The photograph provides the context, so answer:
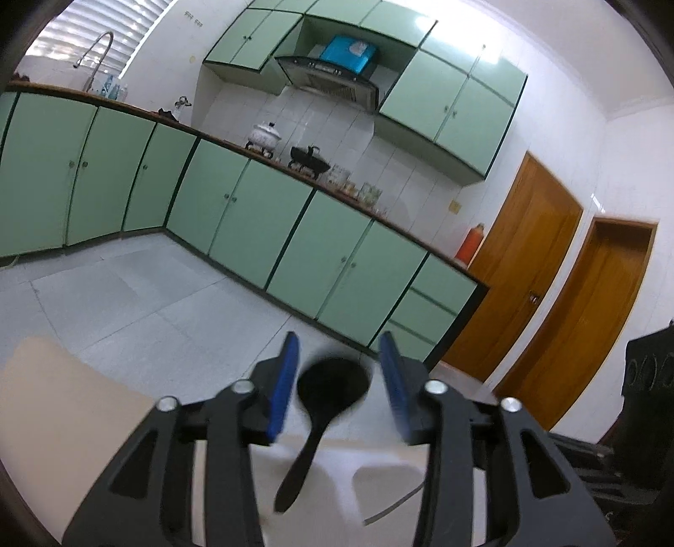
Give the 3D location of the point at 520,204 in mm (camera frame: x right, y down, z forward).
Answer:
(1527, -602, 1733)

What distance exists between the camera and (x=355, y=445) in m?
0.295

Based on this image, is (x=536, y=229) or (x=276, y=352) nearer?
(x=276, y=352)

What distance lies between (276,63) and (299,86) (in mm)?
329

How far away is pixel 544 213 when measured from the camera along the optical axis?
1.710m

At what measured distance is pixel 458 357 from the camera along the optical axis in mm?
2105

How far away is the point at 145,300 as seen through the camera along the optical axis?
94.3 centimetres

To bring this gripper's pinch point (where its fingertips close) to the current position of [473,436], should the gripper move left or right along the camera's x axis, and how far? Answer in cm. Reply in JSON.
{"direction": "right", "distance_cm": 4.1}

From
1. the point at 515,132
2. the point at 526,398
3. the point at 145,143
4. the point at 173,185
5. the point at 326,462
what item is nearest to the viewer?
the point at 326,462

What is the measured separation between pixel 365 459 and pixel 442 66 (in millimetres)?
1975

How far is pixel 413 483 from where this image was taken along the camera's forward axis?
0.256 metres

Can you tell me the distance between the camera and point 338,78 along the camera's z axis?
4.340ft

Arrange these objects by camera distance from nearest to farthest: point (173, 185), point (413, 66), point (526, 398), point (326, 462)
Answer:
point (326, 462)
point (413, 66)
point (173, 185)
point (526, 398)

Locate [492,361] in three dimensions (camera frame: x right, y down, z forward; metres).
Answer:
(1.474, 0.823, 2.078)

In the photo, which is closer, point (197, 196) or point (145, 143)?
point (145, 143)

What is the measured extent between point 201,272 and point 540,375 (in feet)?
9.531

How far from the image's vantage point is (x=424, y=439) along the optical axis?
62 millimetres

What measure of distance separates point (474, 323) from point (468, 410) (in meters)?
2.288

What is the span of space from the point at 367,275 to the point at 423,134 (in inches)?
36.88

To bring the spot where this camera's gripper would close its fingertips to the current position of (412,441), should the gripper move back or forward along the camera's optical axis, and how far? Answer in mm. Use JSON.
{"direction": "back", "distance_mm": 68}

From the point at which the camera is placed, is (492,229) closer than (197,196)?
No

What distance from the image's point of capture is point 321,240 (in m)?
1.467

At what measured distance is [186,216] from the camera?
1.556 meters

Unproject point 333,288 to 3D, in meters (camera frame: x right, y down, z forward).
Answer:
(-0.031, 0.072, 1.522)

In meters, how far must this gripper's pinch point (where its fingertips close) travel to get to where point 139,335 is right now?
1.022

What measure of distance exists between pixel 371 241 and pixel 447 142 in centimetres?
79.2

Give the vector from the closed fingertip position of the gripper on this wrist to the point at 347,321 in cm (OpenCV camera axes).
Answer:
(5.5, 23.9, 142.7)
